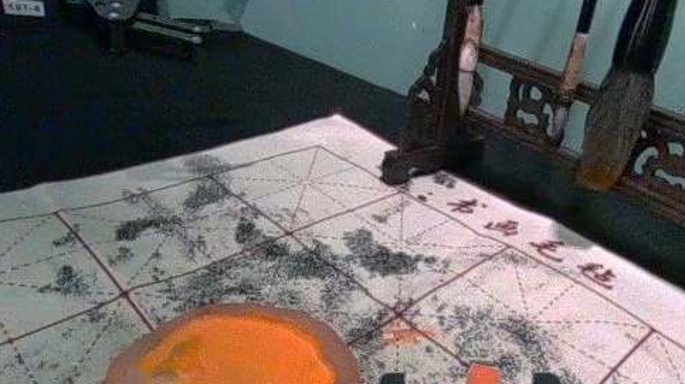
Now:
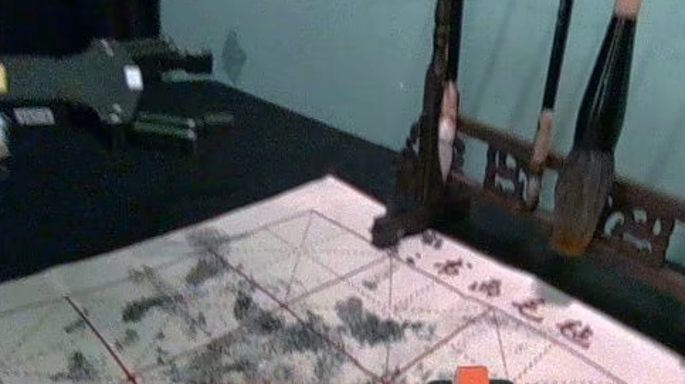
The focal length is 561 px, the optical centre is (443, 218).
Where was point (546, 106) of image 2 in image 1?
[581, 30]
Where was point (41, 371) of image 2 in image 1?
[27, 283]
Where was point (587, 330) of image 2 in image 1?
[610, 273]
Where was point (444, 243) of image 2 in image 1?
[458, 183]
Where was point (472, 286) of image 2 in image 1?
[488, 226]
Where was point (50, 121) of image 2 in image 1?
[41, 14]
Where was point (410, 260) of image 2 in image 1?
[422, 197]
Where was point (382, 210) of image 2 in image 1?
[392, 147]
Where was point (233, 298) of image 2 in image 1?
[234, 223]
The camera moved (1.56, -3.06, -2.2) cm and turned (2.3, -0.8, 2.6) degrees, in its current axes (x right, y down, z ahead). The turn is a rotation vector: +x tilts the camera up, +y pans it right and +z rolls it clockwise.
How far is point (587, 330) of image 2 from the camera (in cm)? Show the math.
Match in image 1: (610, 273)
Lens distortion: small
Corrected for the turn = (610, 273) rotated by (-2.3, 0.8, -2.6) degrees = (622, 288)
Parallax in y = 288 - 330 = -42 px
Pixels from centre = 288 - 218 = 70 px
Depth = (focal length × move down - pixels from centre × move ahead) / parallax = (561 × (-3.06) - 70 × (-2.2)) / (-42) = (-1716.66 - (-154)) / (-42) = -1562.66 / (-42) = 37.2 cm
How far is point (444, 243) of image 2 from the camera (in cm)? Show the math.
Match in image 1: (458, 183)
Lens distortion: small
Corrected for the turn = (458, 183) rotated by (-2.3, 0.8, -2.6) degrees = (465, 205)
Parallax in y = 205 - 243 = -38 px
Pixels from centre = 205 - 218 = -13 px
Depth = (focal length × move down - pixels from centre × move ahead) / parallax = (561 × (-3.06) - (-13) × (-2.2)) / (-38) = (-1716.66 - 28.6) / (-38) = -1745.26 / (-38) = 45.9 cm
